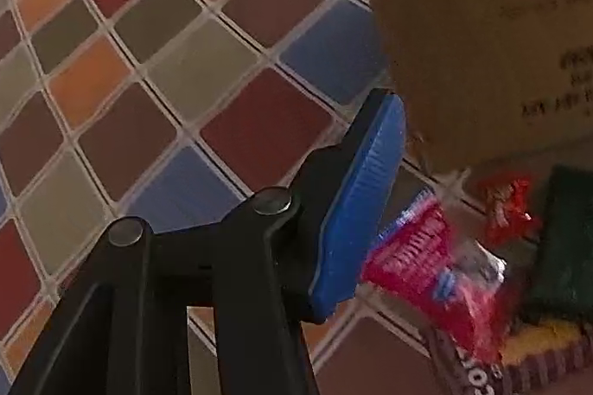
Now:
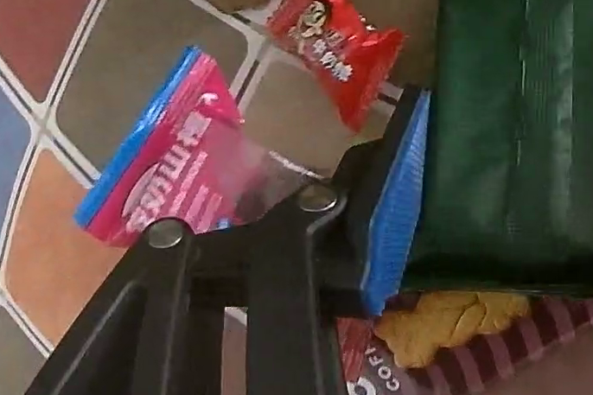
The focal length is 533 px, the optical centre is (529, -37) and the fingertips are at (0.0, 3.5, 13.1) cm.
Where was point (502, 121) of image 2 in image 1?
[575, 246]
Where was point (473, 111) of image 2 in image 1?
[562, 240]
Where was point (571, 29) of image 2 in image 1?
out of view
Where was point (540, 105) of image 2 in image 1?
out of view
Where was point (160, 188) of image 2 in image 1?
[410, 251]
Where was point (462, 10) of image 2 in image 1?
[561, 197]
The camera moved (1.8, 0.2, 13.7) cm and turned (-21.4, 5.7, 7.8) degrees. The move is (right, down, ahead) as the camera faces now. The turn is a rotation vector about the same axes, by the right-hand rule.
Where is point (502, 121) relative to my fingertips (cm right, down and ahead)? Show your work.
In image 1: (575, 246)
Lens distortion: too large to triangulate
Estimated depth ≈ 11.3 cm
Right of the camera ≈ -0.6 cm
Down from the camera ≈ 3.5 cm
Offset = (right, down, depth) - fingertips = (-0.6, 3.5, 11.3) - (0.0, 3.5, 13.1) = (-0.6, 0.0, -1.8) cm
Would closing now pinch that exact spot? yes
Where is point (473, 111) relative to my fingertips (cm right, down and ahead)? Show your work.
In image 1: (562, 240)
Lens distortion: too large to triangulate
Estimated depth ≈ 11.5 cm
Right of the camera = (x - centre x) · depth / focal length = (473 - 529) · 11.5 / 533 = -1.2 cm
Down from the camera = (y - centre y) · depth / focal length = (111 - (-37)) · 11.5 / 533 = 3.2 cm
Offset = (right, down, depth) - fingertips = (-1.2, 3.2, 11.5) - (0.0, 3.5, 13.1) = (-1.2, -0.3, -1.6) cm
Would closing now pinch that exact spot? yes
